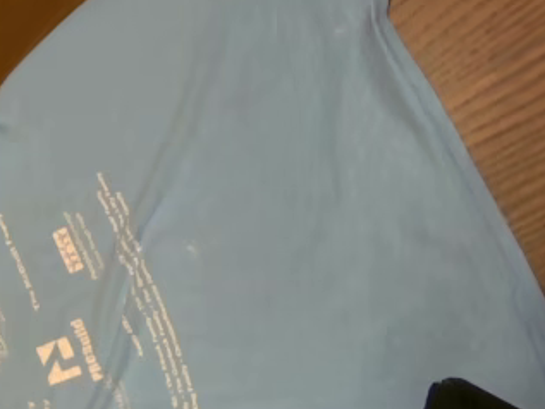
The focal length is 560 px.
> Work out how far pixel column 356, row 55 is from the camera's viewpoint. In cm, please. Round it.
About 38 cm.
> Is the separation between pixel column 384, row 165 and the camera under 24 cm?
No.
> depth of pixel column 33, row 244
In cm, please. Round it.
About 48 cm.
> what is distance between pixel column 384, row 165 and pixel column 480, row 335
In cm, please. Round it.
About 12 cm.
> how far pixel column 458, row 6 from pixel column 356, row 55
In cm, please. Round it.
About 6 cm.
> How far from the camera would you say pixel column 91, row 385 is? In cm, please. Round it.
About 47 cm.
